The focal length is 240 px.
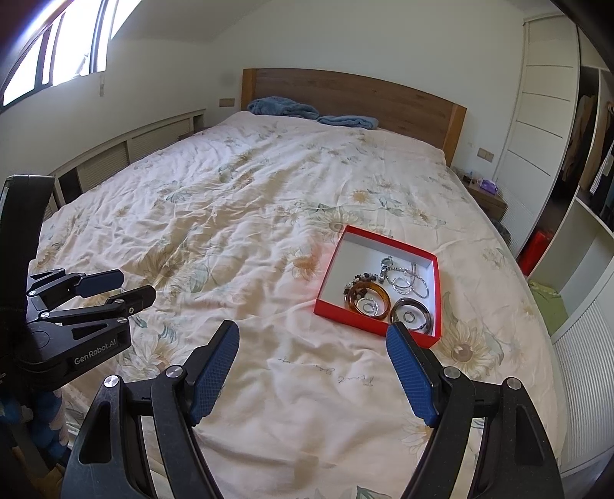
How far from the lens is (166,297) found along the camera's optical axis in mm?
345

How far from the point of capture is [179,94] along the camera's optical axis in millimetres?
1391

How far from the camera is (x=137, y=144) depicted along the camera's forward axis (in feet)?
4.067

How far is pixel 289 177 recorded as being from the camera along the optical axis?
72.2cm

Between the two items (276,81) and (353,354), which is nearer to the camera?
(353,354)

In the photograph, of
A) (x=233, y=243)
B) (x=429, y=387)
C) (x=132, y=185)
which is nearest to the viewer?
(x=429, y=387)

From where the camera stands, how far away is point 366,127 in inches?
52.00

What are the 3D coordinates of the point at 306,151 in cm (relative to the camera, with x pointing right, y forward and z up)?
(-2.6, 97.3, 49.0)

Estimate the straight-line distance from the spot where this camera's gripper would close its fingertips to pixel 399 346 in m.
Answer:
0.048

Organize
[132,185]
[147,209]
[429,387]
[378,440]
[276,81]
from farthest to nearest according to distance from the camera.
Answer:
[276,81], [132,185], [147,209], [378,440], [429,387]

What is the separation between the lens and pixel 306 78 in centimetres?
146.7

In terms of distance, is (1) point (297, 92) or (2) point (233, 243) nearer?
(2) point (233, 243)

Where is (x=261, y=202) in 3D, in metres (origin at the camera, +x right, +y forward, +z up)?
(-0.129, 0.582, 0.150)

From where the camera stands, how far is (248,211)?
0.550m

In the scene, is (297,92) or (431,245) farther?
(297,92)

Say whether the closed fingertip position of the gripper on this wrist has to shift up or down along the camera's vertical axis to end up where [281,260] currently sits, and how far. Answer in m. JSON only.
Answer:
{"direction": "up", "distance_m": 0.039}

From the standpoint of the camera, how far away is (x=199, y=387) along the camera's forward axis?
0.069 m

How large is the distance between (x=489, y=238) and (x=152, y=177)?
3.983ft

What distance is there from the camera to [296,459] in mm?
190

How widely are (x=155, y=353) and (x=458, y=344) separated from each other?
1.548 ft

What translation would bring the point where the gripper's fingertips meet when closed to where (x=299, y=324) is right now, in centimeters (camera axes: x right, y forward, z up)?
(-2.1, 21.7, -5.8)

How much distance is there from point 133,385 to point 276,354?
0.834ft

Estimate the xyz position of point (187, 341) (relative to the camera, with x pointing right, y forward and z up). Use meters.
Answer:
(-0.172, 0.281, -0.110)

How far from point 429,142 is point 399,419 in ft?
6.341

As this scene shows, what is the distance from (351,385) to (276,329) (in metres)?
0.133

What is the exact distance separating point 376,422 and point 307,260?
12.03 inches

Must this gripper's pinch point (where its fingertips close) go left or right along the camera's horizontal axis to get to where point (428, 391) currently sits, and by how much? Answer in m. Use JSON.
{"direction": "right", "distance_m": 0.041}
